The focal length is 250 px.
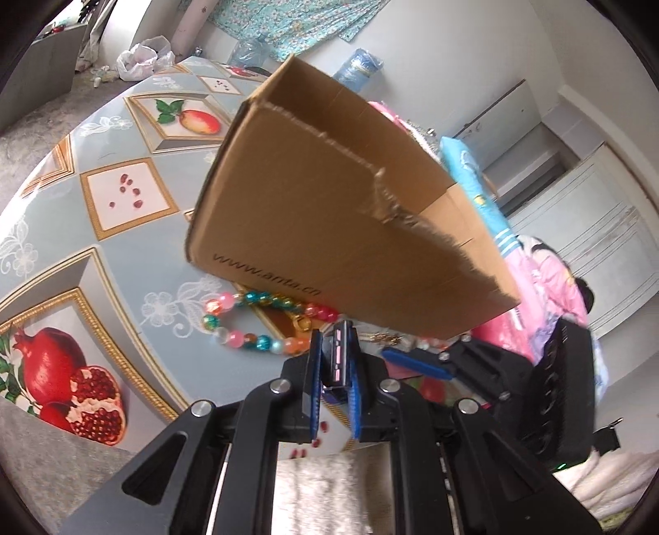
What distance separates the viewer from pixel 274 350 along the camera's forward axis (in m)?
0.151

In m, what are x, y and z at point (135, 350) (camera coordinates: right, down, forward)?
(-0.102, 0.038, 0.100)

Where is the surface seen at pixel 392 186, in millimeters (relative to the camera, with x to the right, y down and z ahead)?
(96, -140, 364)

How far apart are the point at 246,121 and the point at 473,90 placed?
278.9cm

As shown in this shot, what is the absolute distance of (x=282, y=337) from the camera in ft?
0.537

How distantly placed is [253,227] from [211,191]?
28 mm

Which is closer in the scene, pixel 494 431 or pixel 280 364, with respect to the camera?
pixel 494 431

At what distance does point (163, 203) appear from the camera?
150 millimetres

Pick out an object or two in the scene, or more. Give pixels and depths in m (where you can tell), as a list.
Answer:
- open cardboard box (349, 205): 0.111 m
- table (103, 205)
- coloured bead bracelet (256, 317)
- thin gold chain (382, 337)
- watch (338, 361): 0.097 m

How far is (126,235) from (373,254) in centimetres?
15.6

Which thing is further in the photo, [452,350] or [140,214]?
[452,350]

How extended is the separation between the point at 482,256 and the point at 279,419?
0.304 m

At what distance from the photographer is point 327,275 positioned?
6.19 inches

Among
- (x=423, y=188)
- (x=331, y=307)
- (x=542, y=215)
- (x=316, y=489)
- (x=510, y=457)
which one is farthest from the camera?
(x=542, y=215)

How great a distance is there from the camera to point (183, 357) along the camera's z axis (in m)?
0.116

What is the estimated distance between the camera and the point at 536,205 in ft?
6.757

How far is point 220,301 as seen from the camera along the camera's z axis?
0.142 meters

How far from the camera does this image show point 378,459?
0.162 m
